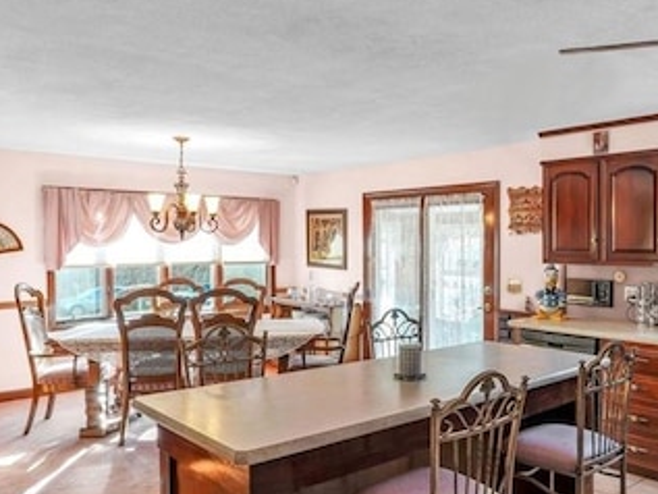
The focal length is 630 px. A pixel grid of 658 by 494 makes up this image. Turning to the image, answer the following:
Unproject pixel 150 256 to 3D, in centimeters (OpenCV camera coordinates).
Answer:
(-179, 9, 678)

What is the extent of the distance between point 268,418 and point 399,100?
6.94 feet

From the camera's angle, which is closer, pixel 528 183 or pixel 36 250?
pixel 528 183

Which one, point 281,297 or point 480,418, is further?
point 281,297

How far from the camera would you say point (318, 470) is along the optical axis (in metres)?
2.09

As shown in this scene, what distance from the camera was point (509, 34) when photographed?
2.41 m

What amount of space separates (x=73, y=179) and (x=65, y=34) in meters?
3.90

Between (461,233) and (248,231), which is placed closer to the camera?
(461,233)

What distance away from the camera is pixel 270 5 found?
224cm

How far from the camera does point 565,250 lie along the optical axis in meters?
4.39

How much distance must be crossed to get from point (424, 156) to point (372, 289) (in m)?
1.56

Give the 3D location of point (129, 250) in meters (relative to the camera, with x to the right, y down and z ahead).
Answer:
(-1.95, 0.02, 6.65)

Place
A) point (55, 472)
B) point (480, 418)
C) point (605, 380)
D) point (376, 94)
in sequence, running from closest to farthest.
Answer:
point (480, 418)
point (605, 380)
point (376, 94)
point (55, 472)

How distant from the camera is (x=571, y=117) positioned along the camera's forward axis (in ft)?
13.3

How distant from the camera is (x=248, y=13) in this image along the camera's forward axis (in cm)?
233

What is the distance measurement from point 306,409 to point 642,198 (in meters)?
2.87

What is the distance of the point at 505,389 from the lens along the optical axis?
77.8 inches

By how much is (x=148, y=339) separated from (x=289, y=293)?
3.11m

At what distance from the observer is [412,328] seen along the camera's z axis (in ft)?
19.9

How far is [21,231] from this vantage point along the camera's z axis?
6065 millimetres

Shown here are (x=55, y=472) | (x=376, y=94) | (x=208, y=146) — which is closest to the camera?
(x=376, y=94)

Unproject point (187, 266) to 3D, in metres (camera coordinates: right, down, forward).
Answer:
(-1.46, 0.20, 7.01)

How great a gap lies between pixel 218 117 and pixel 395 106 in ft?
3.88
